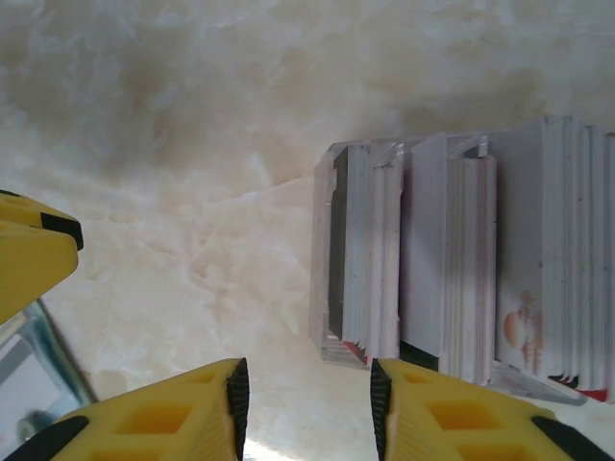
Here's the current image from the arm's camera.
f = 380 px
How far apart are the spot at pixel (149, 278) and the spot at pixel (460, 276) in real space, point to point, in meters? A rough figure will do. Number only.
0.20

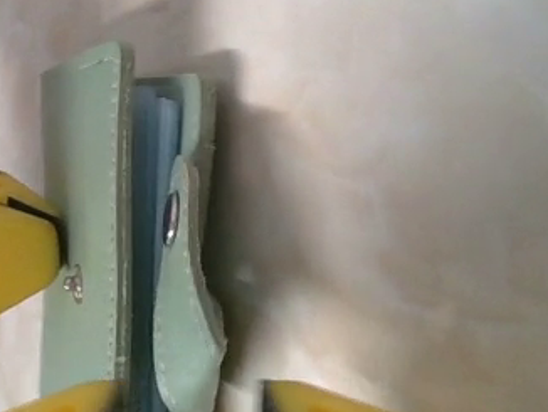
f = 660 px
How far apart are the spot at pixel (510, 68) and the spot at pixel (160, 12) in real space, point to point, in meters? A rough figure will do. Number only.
0.09

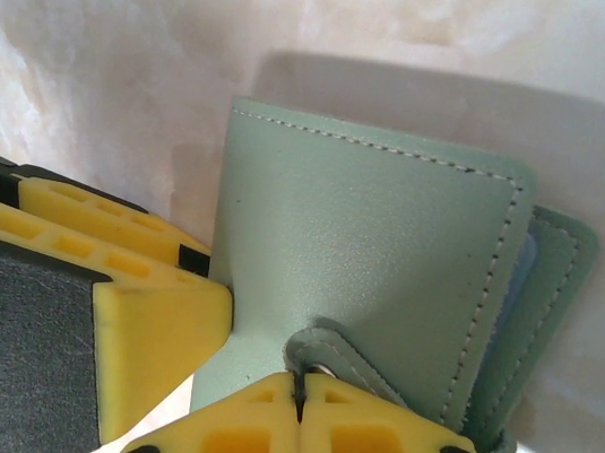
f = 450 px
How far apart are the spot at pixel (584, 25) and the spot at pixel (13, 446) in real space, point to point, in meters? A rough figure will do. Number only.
0.13

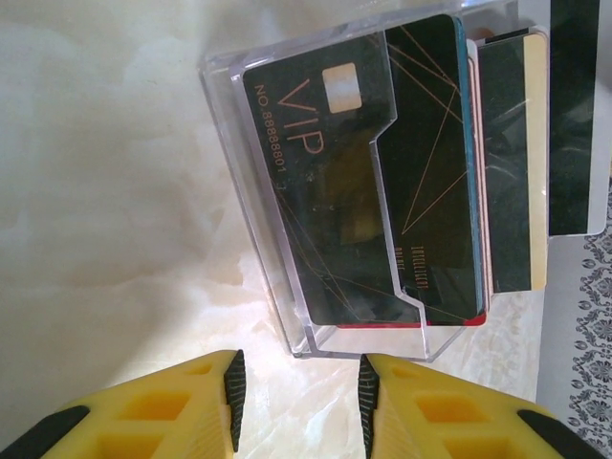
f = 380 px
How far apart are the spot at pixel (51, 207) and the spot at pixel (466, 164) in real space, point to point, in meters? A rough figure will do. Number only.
0.10

